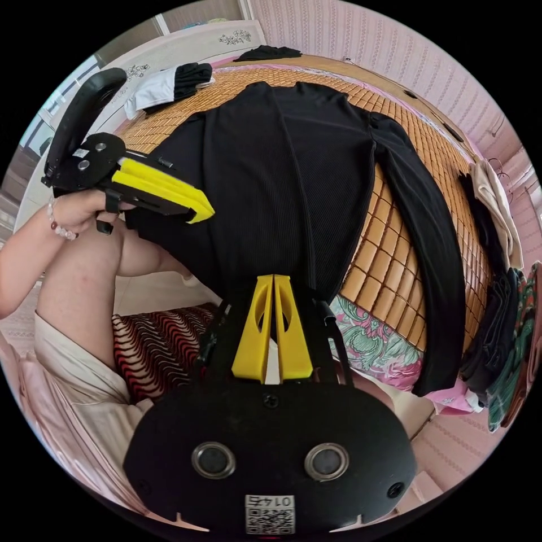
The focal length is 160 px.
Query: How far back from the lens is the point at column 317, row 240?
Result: roughly 196 mm
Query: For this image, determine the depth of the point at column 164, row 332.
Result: roughly 342 mm
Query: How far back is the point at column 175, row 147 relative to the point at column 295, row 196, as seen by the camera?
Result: roughly 34 mm
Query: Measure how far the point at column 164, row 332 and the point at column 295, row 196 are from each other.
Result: roughly 428 mm
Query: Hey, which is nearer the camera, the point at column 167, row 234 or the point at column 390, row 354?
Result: the point at column 390, row 354
